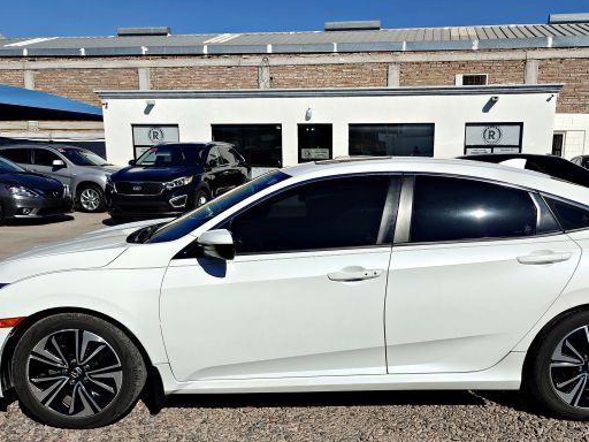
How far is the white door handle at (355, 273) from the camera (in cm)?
283.6
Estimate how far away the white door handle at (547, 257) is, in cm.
282.1
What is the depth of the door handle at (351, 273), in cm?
283.6
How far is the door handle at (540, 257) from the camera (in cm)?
282.1
